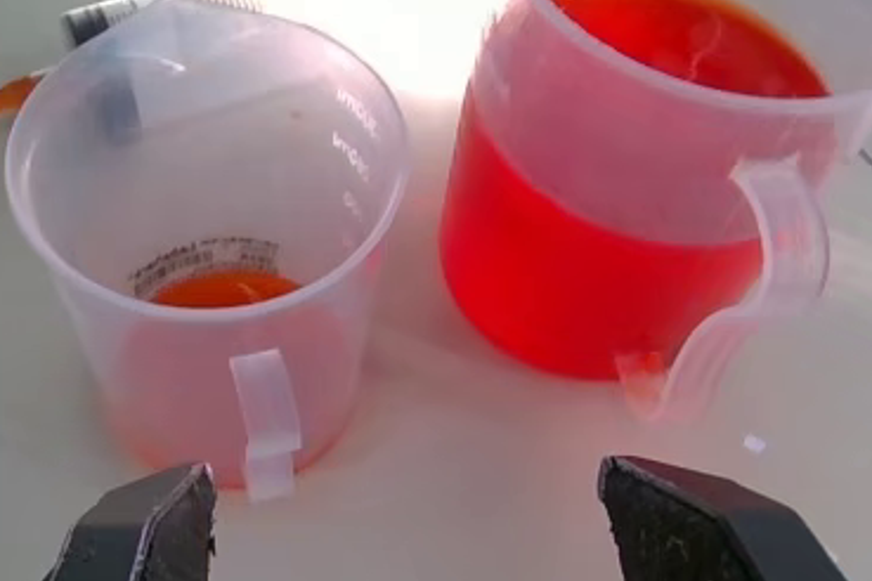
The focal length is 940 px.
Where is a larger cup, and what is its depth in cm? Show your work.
Position in the image: (209, 140)
Edges: (139, 453), (241, 12)
Size in the image = √((241 − 139)² + (453 − 12)²) = 453 px
Actual size ≈ 10.5 cm
Distance = focal length × actual size ÷ size in the image = 940 × 10.5 ÷ 453 = 21.8 cm
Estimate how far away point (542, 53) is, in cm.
18.8
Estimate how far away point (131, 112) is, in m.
0.206
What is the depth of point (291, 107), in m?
0.213
